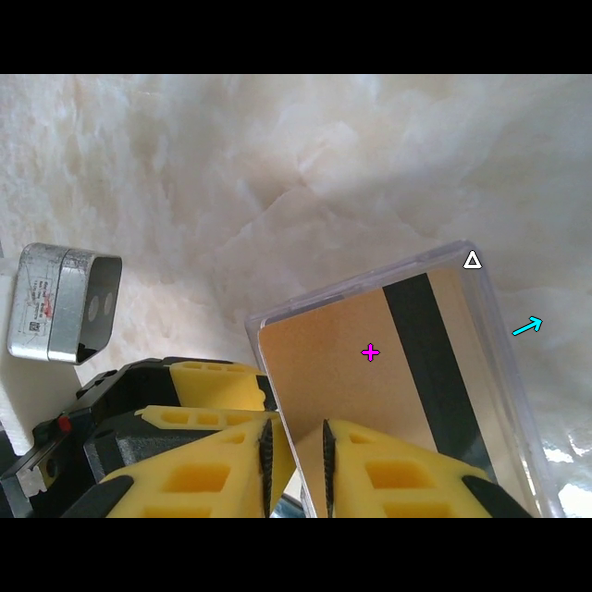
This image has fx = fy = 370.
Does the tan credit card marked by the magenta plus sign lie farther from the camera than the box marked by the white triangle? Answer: No
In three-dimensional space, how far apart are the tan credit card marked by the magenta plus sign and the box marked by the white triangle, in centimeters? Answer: About 6.9 centimeters
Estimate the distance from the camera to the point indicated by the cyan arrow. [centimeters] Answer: About 12.3 centimeters
